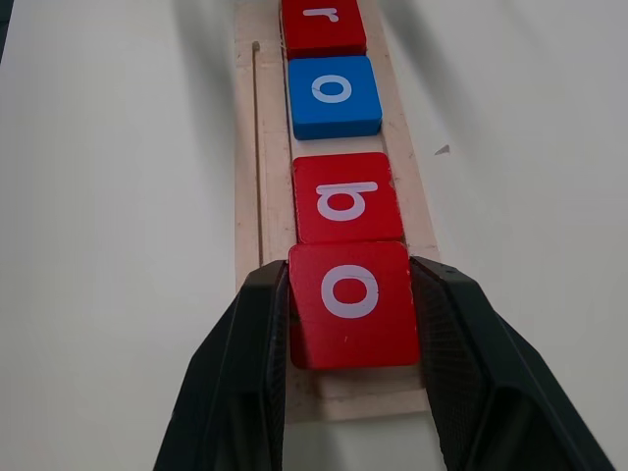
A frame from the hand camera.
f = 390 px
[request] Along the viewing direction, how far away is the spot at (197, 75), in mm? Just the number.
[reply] 155
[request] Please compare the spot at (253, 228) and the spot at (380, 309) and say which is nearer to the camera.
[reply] spot at (380, 309)
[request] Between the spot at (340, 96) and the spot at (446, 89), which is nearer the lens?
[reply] spot at (340, 96)
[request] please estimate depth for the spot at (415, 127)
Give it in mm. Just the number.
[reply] 146
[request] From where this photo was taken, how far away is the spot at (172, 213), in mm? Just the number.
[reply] 131
